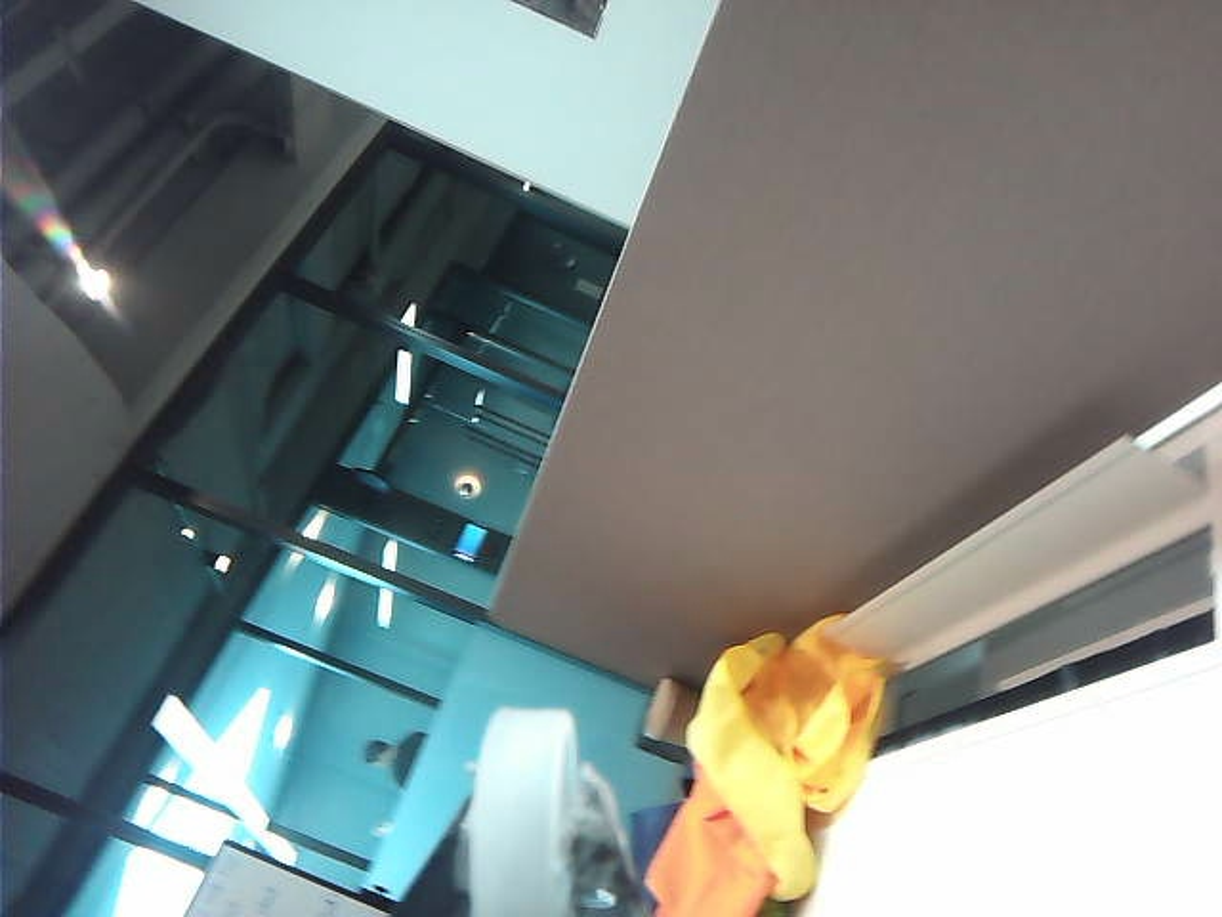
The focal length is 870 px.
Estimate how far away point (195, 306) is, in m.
3.299
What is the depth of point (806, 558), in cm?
73.3
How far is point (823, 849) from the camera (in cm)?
72.3
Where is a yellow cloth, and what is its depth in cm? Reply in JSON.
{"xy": [783, 726], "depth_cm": 77.4}
